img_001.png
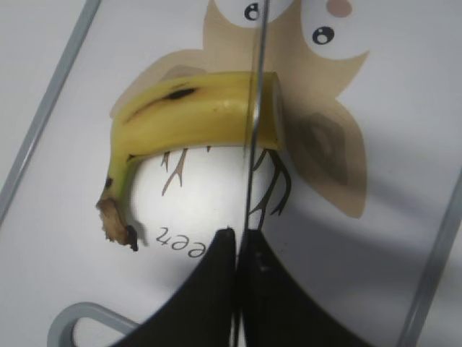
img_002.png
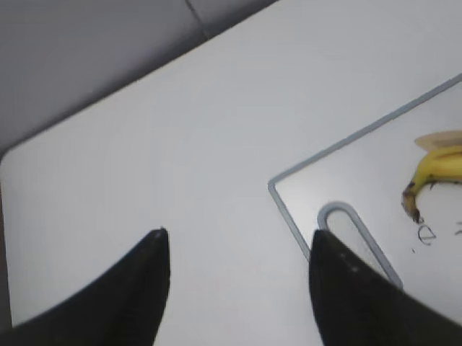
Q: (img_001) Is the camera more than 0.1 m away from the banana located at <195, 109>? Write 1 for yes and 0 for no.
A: 1
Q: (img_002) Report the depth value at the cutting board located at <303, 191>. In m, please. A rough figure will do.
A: roughly 0.39 m
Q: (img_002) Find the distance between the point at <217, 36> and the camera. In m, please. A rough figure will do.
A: roughly 0.52 m
